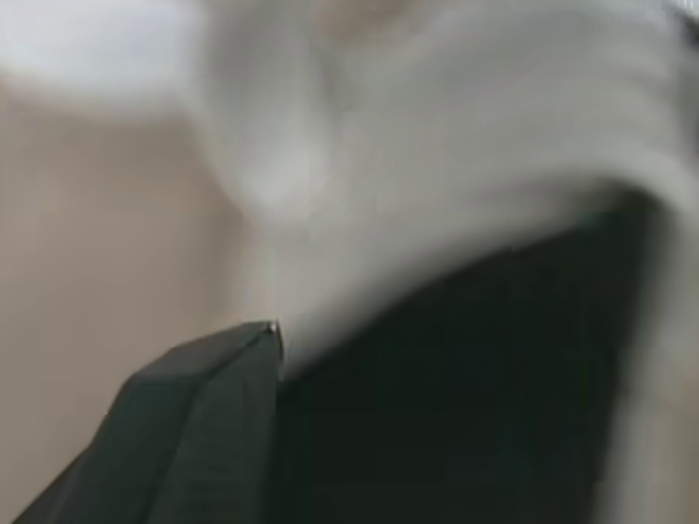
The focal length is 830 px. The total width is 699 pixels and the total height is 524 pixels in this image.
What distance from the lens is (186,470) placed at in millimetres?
68

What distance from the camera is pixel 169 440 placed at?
6.8cm

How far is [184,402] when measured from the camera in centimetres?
7.2

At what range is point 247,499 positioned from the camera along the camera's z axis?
0.266 ft

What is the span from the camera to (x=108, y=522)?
6.2 centimetres
